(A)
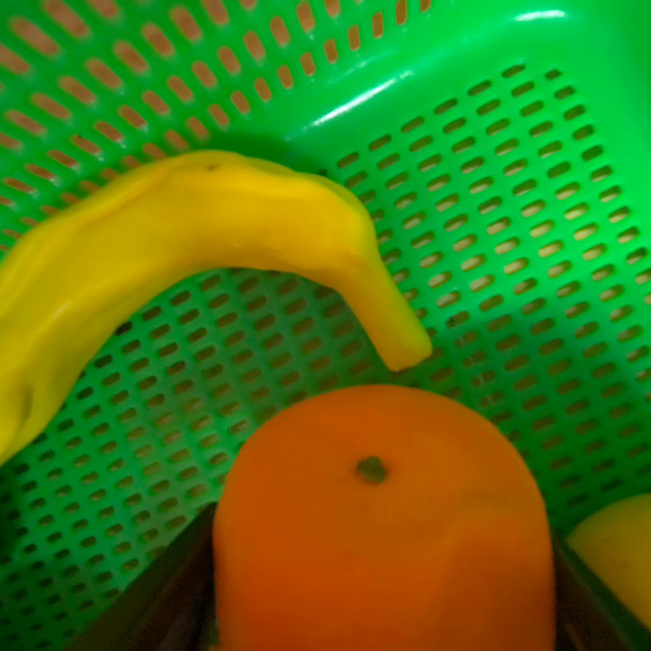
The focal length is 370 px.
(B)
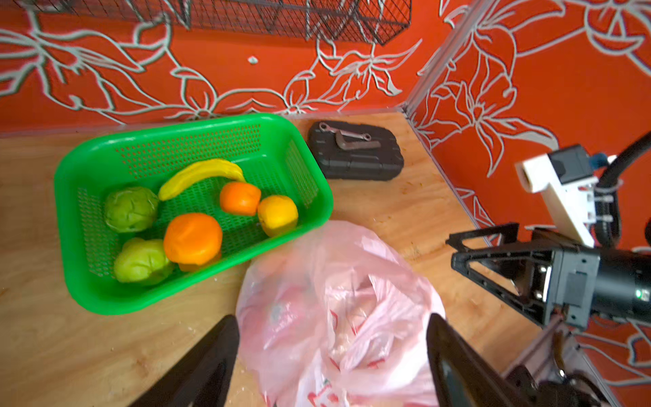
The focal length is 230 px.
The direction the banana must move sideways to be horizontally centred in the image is right.
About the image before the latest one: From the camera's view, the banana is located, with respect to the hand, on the left.
